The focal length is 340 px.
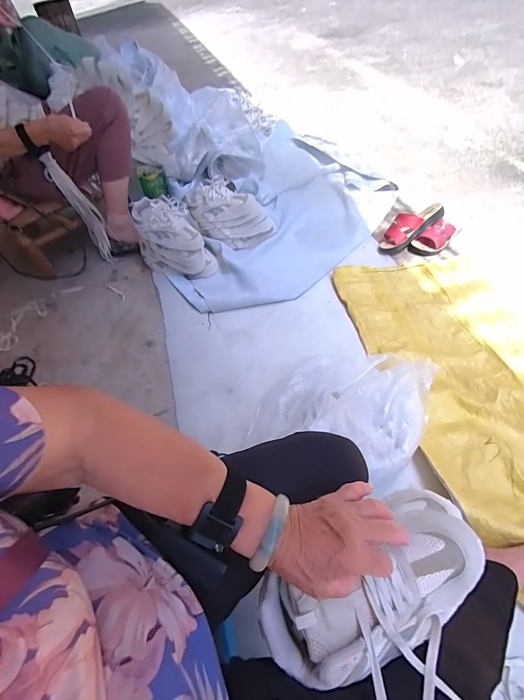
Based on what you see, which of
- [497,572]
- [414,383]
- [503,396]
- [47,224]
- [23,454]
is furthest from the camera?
[47,224]

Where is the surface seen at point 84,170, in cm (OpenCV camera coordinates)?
(-57.8, -58.3, 111.8)

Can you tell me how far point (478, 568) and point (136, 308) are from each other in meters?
1.068

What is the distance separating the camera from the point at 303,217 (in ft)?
4.132

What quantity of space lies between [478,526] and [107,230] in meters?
1.335

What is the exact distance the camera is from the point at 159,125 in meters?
1.155

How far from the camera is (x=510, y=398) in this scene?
797 millimetres

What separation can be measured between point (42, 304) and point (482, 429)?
4.422 ft

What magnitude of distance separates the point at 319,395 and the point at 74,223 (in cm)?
103.6

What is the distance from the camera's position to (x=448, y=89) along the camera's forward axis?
1.939 m

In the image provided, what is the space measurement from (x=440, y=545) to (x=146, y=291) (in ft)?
3.517

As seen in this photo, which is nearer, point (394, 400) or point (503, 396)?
point (394, 400)

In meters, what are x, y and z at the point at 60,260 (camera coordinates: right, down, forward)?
(-0.751, -0.332, 1.279)

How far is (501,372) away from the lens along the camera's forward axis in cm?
84.4

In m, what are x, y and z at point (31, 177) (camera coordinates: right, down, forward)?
(-0.677, -0.503, 1.004)

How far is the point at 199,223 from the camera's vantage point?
3.825ft

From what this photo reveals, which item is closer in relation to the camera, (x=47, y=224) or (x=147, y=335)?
(x=147, y=335)

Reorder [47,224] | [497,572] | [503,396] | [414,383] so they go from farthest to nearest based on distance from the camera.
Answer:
[47,224]
[503,396]
[414,383]
[497,572]

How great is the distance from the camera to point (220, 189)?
1.152 metres

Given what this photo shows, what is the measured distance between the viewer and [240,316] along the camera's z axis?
1.049 m

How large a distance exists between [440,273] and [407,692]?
106.1cm

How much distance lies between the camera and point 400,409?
0.699m

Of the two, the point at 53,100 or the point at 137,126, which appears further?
the point at 137,126
